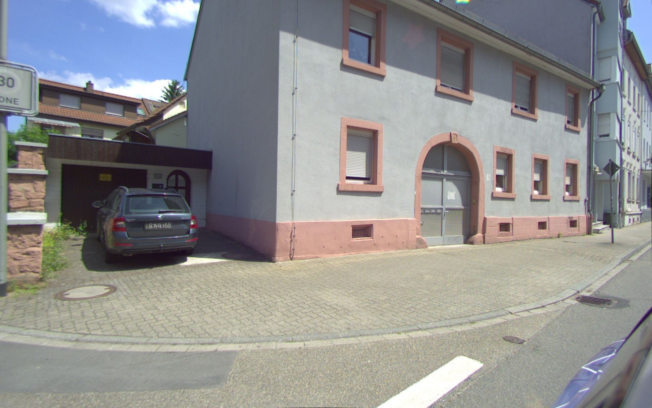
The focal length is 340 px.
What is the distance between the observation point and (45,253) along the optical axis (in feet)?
19.7

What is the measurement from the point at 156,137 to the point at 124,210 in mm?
9372

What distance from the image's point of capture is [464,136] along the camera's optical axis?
35.4 feet

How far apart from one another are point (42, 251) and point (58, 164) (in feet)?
15.8

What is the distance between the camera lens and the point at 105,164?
405 inches

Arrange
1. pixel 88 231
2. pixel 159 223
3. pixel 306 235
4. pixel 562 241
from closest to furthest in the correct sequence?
pixel 159 223 < pixel 306 235 < pixel 88 231 < pixel 562 241

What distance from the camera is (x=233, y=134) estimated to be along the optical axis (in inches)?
389

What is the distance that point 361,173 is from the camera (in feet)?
29.2

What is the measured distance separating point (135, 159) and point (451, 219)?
10052mm

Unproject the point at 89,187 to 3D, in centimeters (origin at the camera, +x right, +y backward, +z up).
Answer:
(-705, -1023, 38)

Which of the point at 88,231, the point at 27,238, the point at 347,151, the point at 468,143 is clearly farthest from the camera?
the point at 468,143

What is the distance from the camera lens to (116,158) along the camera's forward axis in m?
9.89

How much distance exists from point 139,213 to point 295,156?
3.33 m

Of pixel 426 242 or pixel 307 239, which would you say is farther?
pixel 426 242

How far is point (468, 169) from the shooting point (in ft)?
38.7

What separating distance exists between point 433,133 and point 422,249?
3312mm

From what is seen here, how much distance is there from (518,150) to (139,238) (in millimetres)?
12561

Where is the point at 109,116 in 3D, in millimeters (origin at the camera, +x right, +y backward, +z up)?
(-18655, -29585, 7090)

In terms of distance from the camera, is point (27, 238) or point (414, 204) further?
point (414, 204)

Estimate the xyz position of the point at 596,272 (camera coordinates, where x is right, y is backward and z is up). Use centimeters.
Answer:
(599, -734, -152)

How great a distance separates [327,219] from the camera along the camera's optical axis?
26.7ft

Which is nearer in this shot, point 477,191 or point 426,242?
point 426,242

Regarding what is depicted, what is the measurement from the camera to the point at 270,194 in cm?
768
